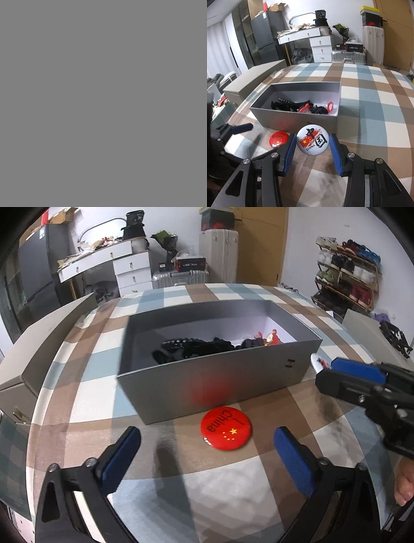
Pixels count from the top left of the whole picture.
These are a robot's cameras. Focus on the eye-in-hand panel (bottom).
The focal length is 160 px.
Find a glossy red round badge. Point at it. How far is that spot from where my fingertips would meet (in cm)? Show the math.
Where the fingertips would meet: at (207, 425), depth ≈ 13.1 cm
Glossy red round badge: at (225, 429), depth ≈ 12.8 cm
Ahead = object depth − fingertip depth = 12.8 − 13.1 = -0.3 cm
Right of the fingertips ≈ 1.6 cm
Down from the fingertips ≈ 0.3 cm
Distance = √(ahead² + right² + down²) = √((-0.3)² + 1.6² + 0.3²) = 1.7 cm
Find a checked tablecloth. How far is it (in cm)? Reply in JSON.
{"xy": [232, 504], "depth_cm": 9.3}
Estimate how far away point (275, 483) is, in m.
0.102
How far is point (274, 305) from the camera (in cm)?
18.0
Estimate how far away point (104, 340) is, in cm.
23.0
